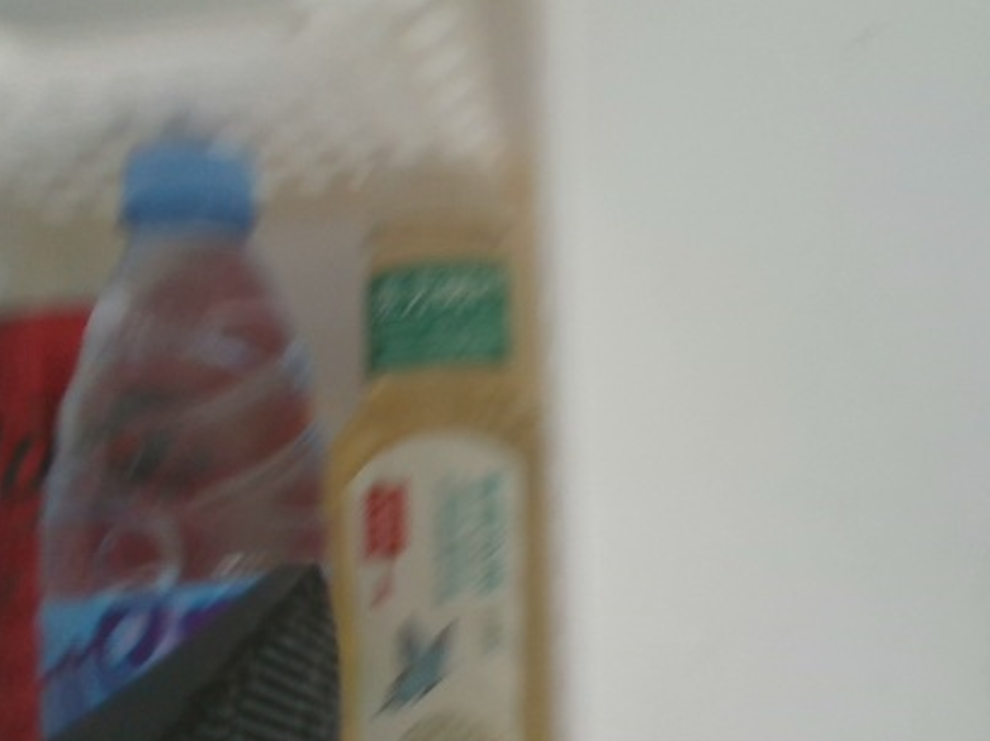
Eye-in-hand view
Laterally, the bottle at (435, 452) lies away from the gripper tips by 5.1 centimeters to the left.
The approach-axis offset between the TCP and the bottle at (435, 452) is 12.6 centimeters.
